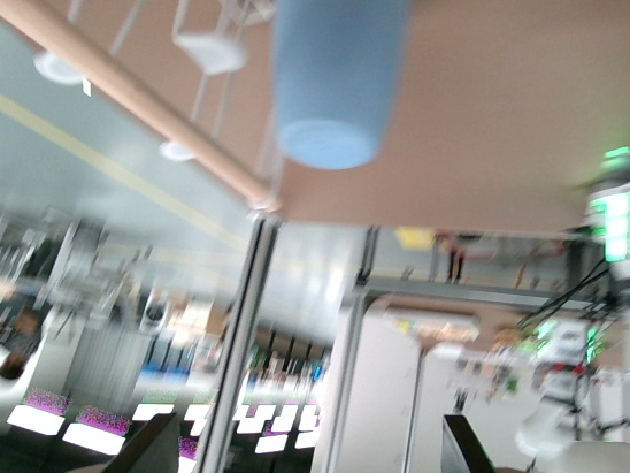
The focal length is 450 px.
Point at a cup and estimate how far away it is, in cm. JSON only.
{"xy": [336, 67], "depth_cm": 22.5}
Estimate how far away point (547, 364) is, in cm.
131.1
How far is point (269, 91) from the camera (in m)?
0.45
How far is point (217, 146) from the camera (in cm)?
24.7
